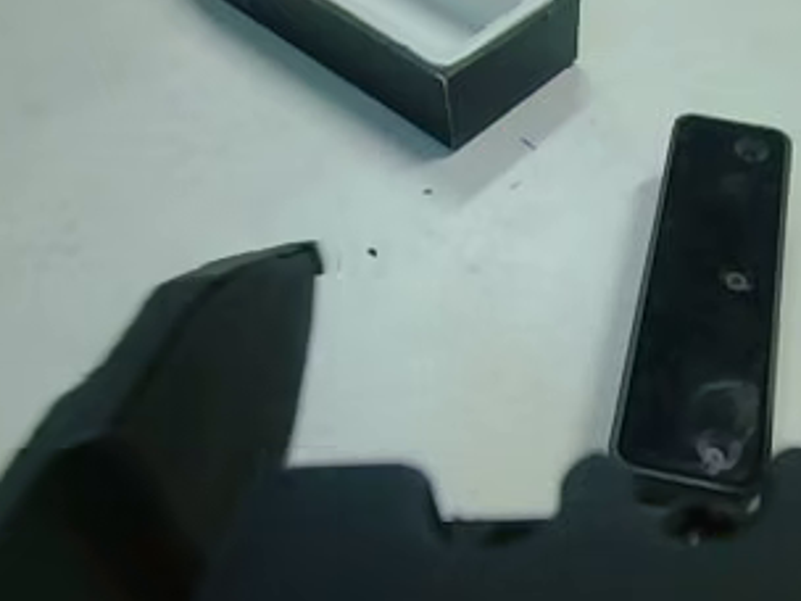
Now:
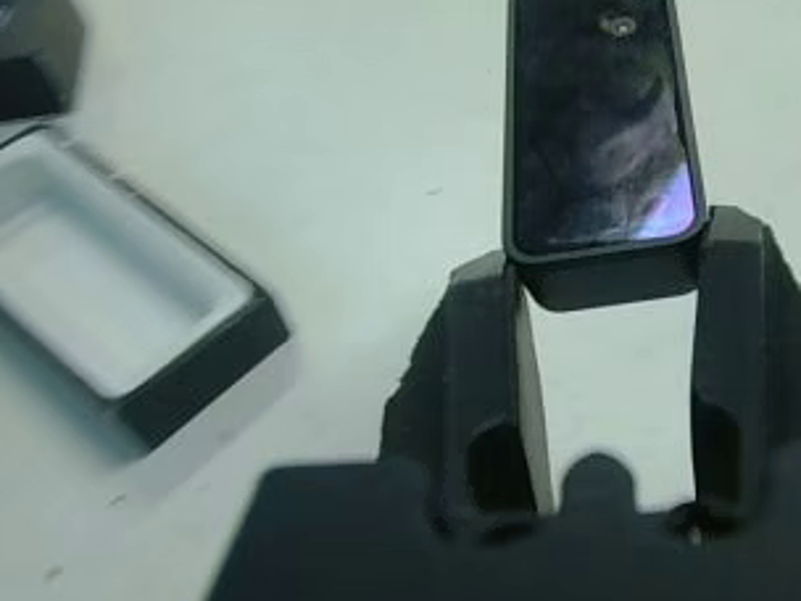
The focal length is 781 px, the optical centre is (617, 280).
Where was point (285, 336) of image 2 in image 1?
[574, 56]
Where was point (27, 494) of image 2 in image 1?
[329, 181]
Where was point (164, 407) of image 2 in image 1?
[468, 106]
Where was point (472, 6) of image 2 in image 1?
out of view
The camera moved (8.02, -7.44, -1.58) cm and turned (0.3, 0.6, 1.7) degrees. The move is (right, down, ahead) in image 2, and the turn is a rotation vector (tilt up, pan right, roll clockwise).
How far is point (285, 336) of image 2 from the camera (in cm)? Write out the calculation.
In image 1: (574, 56)
Lens distortion: small
With the camera's turn undone = (574, 56) rotated by (-0.3, -0.6, -1.7) degrees = (559, 62)
Parallax in x = 559 - 285 = 274 px
Pixels from centre = 559 - 617 = -58 px
Depth = (focal length * move right - pixels from centre * move ahead) / parallax = (781 * 8.02 - (-58) * (-1.58)) / 274 = (6263.62 - 91.64) / 274 = 6171.98 / 274 = 22.5 cm
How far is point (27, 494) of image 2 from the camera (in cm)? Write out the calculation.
In image 1: (329, 181)
Lens distortion: small
With the camera's turn undone = (329, 181) rotated by (-0.3, -0.6, -1.7) degrees = (317, 194)
Parallax in y = 194 - 494 = -300 px
Pixels from centre = 194 - 280 = -86 px
Depth = (focal length * move down - pixels from centre * move ahead) / parallax = (781 * (-7.44) - (-86) * (-1.58)) / (-300) = (-5810.64 - 135.88) / (-300) = -5946.52 / (-300) = 19.8 cm
